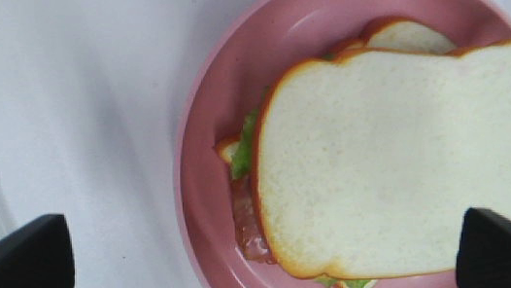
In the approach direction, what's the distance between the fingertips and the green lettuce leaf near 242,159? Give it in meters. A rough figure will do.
about 0.10 meters
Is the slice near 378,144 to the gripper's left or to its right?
right
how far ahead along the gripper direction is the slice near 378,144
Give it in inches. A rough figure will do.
about 4 inches
